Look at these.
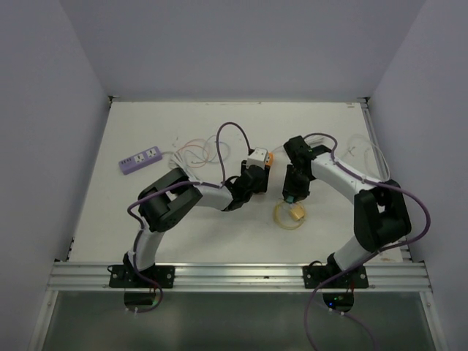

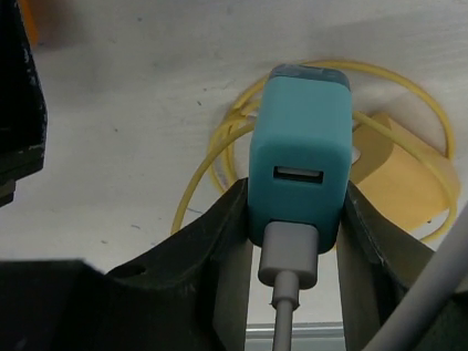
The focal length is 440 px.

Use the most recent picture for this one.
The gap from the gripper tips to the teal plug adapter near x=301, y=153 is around 1.4 inches.
